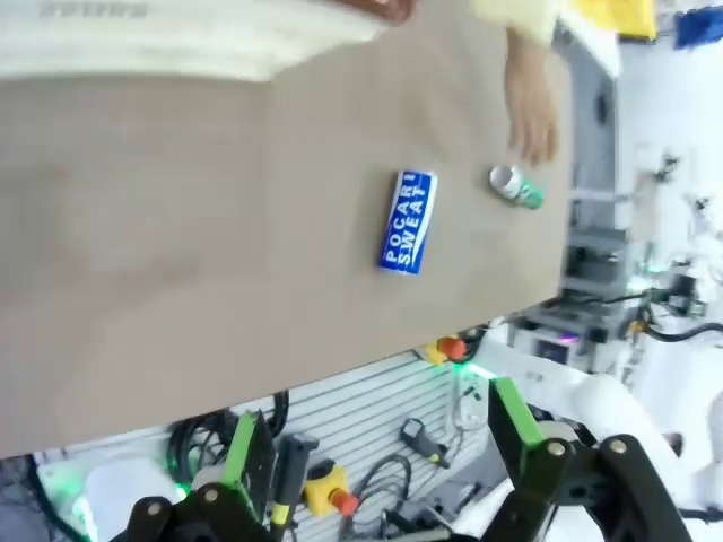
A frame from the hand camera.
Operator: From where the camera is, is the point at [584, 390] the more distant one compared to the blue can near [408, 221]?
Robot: yep
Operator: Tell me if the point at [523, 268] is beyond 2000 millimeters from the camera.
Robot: nope
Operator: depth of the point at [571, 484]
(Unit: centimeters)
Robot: 9.0 centimeters
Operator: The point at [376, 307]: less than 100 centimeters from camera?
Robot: yep
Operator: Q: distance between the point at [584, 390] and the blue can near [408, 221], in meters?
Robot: 0.554 meters
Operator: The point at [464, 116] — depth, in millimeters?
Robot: 595 millimeters
